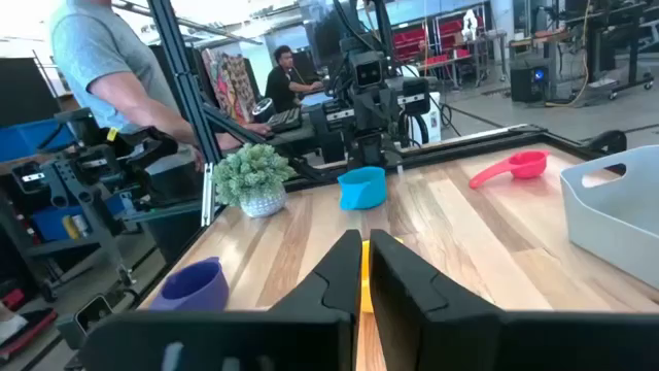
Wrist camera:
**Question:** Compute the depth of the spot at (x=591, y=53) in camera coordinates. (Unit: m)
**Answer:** 4.006 m.

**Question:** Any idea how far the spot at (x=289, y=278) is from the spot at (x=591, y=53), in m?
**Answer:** 5.104 m.

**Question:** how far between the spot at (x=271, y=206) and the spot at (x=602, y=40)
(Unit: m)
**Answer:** 4.995 m.

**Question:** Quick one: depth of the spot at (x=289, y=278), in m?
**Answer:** 0.448 m.

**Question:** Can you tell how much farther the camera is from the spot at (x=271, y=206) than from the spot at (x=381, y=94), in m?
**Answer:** 0.112 m.

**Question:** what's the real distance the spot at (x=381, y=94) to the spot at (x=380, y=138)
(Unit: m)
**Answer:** 0.198 m.

